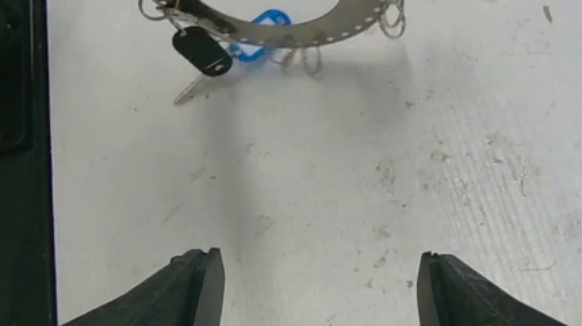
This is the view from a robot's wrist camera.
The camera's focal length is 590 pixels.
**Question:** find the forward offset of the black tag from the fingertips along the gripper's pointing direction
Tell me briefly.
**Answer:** The black tag: 21.2 cm.

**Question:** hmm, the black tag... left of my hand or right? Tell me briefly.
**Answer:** It's left for the black tag.

